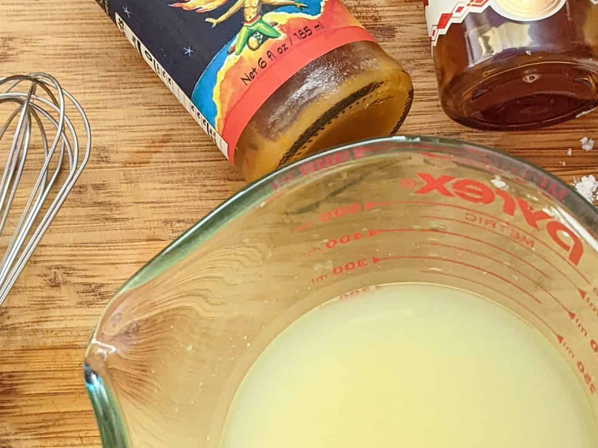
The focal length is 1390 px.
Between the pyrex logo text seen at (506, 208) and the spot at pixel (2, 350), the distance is 18cm.
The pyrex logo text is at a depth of 39cm.
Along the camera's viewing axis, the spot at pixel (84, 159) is 46cm out.
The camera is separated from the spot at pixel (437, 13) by 44cm.
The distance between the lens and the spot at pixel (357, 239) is 41cm.
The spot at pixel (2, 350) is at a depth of 45cm.
